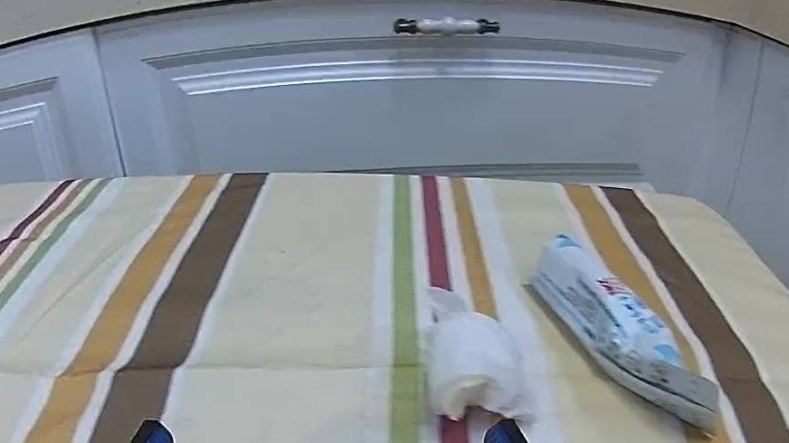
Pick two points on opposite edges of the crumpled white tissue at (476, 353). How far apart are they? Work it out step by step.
True size ≈ 3.6 cm
Opposite edges: (425, 353), (520, 353)
Apparent size = 520 − 425 = 95 px
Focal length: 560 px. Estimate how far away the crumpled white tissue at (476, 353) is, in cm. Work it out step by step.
Depth = focal length × true size ÷ apparent size = 560 × 3.6 ÷ 95 = 21.2 cm
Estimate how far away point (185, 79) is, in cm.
58.8
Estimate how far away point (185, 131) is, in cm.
62.2
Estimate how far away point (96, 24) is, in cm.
53.0
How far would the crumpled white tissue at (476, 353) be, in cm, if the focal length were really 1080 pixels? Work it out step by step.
Depth = focal length × true size ÷ apparent size = 1080 × 3.6 ÷ 95 = 40.9 cm
